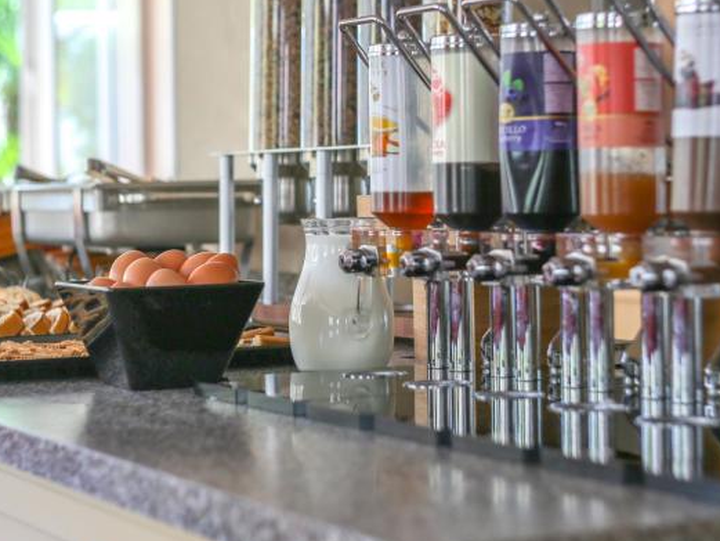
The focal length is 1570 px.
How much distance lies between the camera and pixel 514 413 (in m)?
1.25

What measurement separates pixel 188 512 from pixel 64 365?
685 millimetres

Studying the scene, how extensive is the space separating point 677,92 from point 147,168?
7.96m

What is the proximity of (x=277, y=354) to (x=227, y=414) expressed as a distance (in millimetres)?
448

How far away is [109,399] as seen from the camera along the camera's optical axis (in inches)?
58.6

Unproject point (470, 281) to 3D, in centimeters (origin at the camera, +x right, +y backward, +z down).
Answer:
(10, -144, 1)

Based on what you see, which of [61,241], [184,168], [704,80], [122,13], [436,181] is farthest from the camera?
[122,13]

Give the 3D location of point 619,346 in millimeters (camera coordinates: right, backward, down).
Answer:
(267, -1621, 78)

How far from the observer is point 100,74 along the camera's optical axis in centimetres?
928

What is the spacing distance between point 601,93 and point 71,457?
0.49 meters

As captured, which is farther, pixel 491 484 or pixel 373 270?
pixel 373 270

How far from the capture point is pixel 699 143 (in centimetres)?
111

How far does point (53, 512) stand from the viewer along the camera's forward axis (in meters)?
1.29

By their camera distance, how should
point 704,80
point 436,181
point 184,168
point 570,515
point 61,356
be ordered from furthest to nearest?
point 184,168 > point 61,356 > point 436,181 > point 704,80 > point 570,515

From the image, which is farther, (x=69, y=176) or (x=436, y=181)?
(x=69, y=176)

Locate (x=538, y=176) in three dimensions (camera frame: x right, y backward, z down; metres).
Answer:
(0.15, -1.28, -0.08)

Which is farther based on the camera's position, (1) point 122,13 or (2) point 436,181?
(1) point 122,13

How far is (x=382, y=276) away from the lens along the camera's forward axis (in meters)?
1.55

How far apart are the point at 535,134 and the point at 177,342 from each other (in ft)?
1.47

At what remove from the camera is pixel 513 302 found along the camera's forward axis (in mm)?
1366

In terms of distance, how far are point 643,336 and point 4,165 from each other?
28.2 feet

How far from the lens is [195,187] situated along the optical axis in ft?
8.65

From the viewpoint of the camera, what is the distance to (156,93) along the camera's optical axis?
29.1 ft
